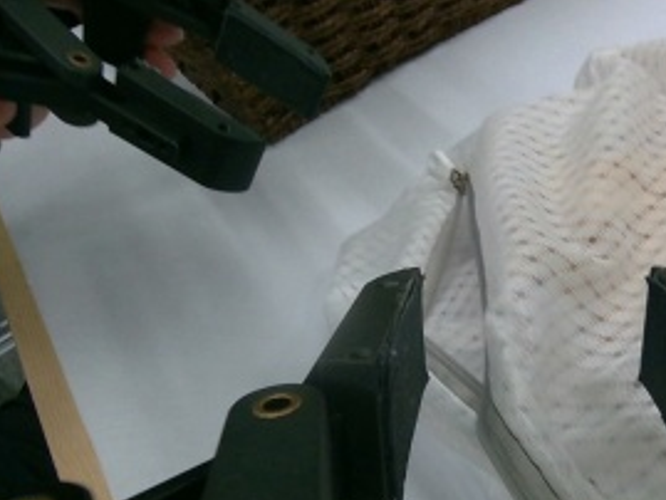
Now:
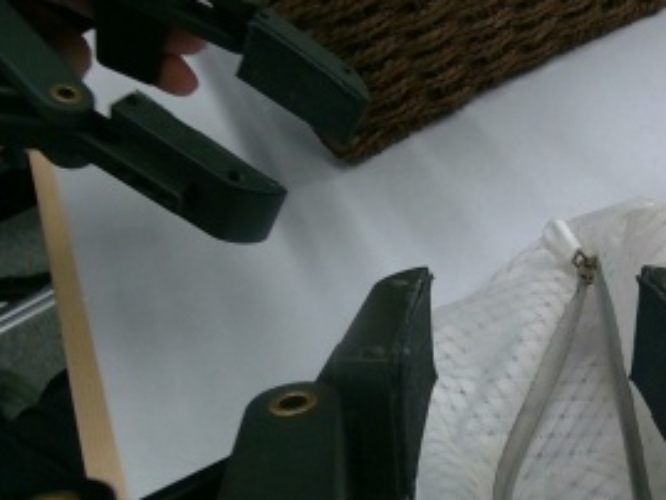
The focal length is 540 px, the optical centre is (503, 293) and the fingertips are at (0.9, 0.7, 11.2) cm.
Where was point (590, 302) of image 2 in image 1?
[464, 210]
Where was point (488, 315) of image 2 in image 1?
[392, 232]
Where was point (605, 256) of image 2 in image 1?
[472, 168]
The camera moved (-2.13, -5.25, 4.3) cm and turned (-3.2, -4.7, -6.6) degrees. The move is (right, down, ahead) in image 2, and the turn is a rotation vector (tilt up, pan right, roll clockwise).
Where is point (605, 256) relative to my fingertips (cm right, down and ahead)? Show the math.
Same point in image 1: (472, 168)
Lens distortion: small
Corrected for the turn = (472, 168) rotated by (3.2, 4.7, 6.6) degrees = (533, 136)
Disparity in y = 136 − 256 = -120 px
Pixels from centre = 136 − 293 = -157 px
Depth = (focal length × move down − pixels from centre × move ahead) / disparity = (540 × (-5.25) − (-157) × 4.3) / (-120) = (-2835 − (-675.1)) / (-120) = -2159.9 / (-120) = 18.0 cm
Right of the camera = (x − centre x) × depth / focal length = (605 − 503) × 18.0 / 540 = 3.4 cm
Down from the camera = (y − centre y) × depth / focal length = (256 − 293) × 18.0 / 540 = -1.2 cm
Offset = (right, down, depth) − fingertips = (3.4, -1.2, 18.0) − (0.9, 0.7, 11.2) = (2.5, -1.9, 6.8) cm
Would closing now pinch that exact spot? no
